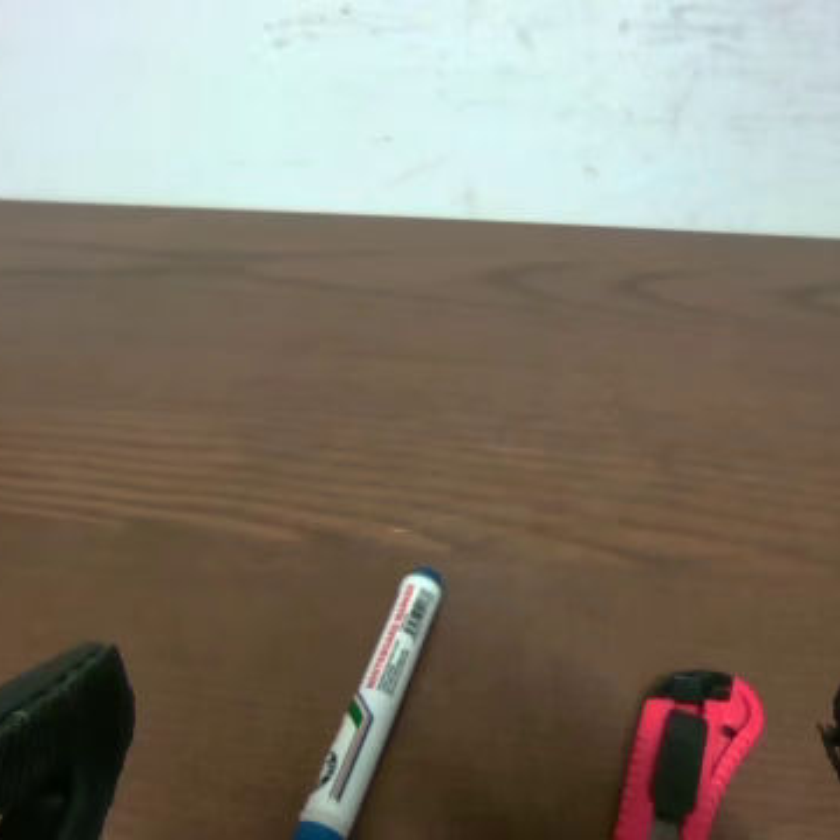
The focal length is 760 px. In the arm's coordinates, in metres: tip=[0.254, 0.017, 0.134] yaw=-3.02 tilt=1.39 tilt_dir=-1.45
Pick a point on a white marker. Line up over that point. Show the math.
White marker: pixel (341, 778)
Going straight down, the gripper lands: below the image
Offset right in the image ≈ -0.035 m
Offset up in the image ≈ 0.060 m
Image right, in the arm's axes = (cos(yaw), sin(yaw)) = (cos(-3.02), sin(-3.02)) = (-0.993, -0.121)
Image up, in the arm's axes = (-sin(yaw), cos(yaw)) = (0.121, -0.993)
Move = offset right × image right + offset up × image up = -0.035 × (-0.993, -0.121) + 0.060 × (0.121, -0.993) = (0.042, -0.055) m
Target = tip + move = (0.254, 0.017) + (0.042, -0.055) = (0.296, -0.038) m
Distance to move = √(0.042² + (-0.055)²) = 0.069 m
Lined up before moving (within 0.02 m)? 0.069 ≥ 0.02, so no
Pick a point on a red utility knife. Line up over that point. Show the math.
Red utility knife: pixel (698, 726)
Going straight down, the gripper lands: below the image
Offset right in the image ≈ 0.074 m
Offset up in the image ≈ 0.079 m
Image right, in the arm's axes = (cos(yaw), sin(yaw)) = (cos(-3.02), sin(-3.02)) = (-0.993, -0.121)
Image up, in the arm's axes = (-sin(yaw), cos(yaw)) = (0.121, -0.993)
Move = offset right × image right + offset up × image up = 0.074 × (-0.993, -0.121) + 0.079 × (0.121, -0.993) = (-0.064, -0.087) m
Target = tip + move = (0.254, 0.017) + (-0.064, -0.087) = (0.190, -0.070) m
Distance to move = √((-0.064)² + (-0.087)²) = 0.108 m
Lined up before moving (within 0.02 m)? 0.108 ≥ 0.02, so no
